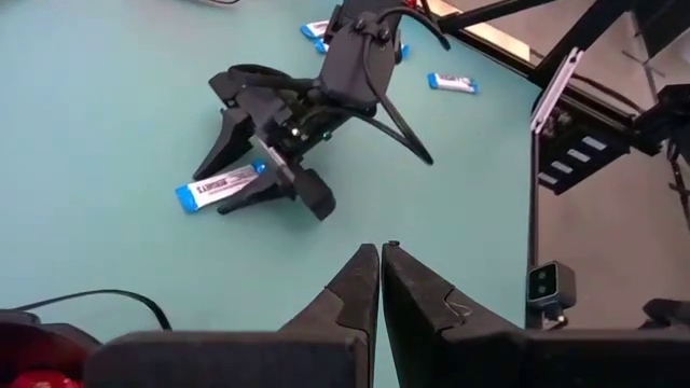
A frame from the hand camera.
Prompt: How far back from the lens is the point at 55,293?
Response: 11.1in

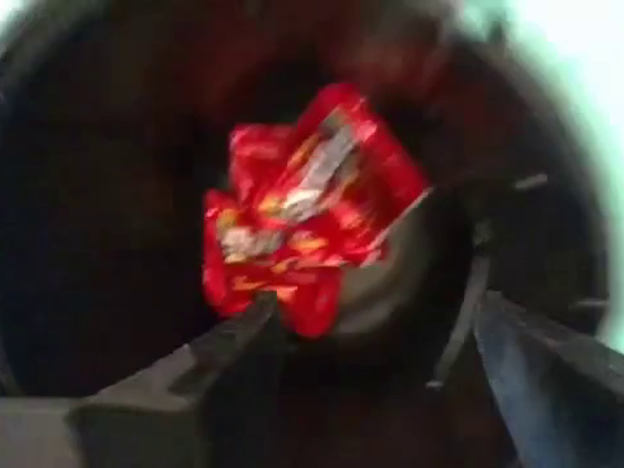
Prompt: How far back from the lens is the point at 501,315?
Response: 3.4in

